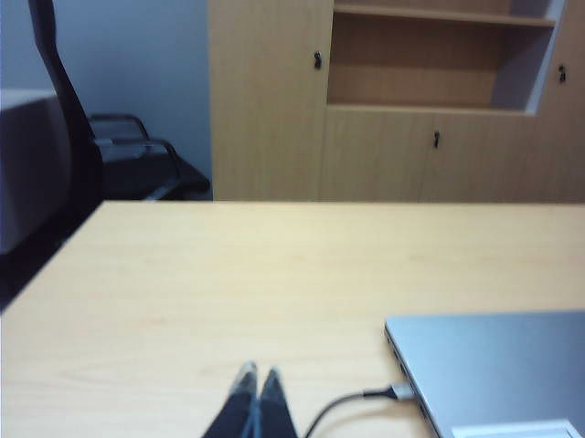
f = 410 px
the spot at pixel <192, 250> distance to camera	0.57 metres
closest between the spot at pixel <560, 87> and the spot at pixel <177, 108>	the spot at pixel <560, 87>
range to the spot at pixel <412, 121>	1.93 metres
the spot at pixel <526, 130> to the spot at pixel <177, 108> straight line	1.79 metres
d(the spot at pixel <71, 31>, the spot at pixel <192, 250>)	2.05 metres
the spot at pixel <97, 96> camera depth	2.20 metres
